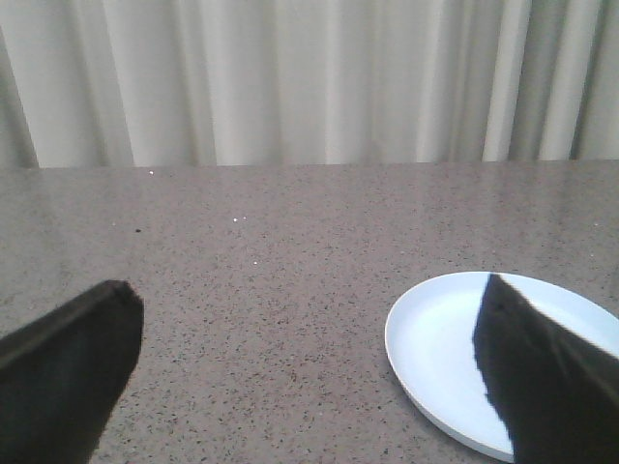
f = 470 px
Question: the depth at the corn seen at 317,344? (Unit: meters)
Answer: No corn in view, so I can't say.

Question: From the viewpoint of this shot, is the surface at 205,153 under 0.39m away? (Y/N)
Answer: N

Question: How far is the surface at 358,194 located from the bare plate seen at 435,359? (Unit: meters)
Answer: around 0.302m

